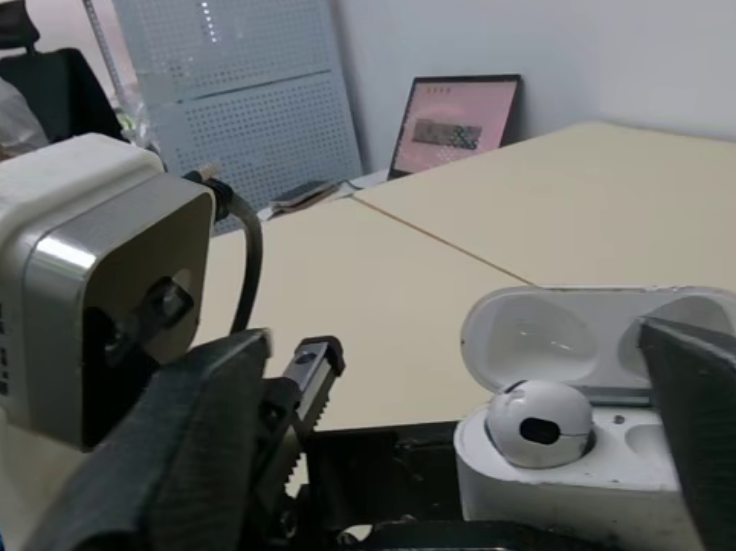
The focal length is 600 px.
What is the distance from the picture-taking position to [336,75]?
1.24 m

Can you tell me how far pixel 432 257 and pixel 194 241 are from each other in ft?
1.30

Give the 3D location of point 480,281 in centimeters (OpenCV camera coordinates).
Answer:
(8.7, 0.5, 45.6)

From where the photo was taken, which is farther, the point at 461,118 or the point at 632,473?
the point at 461,118

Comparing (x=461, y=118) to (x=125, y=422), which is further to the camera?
(x=461, y=118)

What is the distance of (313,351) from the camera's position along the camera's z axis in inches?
6.71

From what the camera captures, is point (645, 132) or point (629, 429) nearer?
point (629, 429)

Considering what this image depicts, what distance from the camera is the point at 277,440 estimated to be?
5.12 inches

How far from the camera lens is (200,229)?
12.7 cm

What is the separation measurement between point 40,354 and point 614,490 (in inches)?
3.73

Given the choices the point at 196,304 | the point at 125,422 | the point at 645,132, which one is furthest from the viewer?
the point at 645,132

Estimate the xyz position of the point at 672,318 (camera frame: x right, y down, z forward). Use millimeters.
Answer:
(54, 8, 102)

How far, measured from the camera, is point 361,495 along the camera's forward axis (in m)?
0.14

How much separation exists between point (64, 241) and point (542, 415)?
0.270 ft

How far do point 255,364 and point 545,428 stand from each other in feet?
0.16

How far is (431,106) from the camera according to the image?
1.01 meters

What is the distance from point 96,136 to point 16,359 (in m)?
0.05

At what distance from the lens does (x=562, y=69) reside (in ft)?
2.78

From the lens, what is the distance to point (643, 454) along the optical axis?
0.10m

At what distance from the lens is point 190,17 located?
3.655 ft

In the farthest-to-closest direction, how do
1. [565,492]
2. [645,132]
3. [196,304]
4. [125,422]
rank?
1. [645,132]
2. [196,304]
3. [565,492]
4. [125,422]

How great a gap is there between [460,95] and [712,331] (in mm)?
940

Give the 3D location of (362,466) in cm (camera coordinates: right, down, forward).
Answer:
(-0.1, 4.4, 13.8)
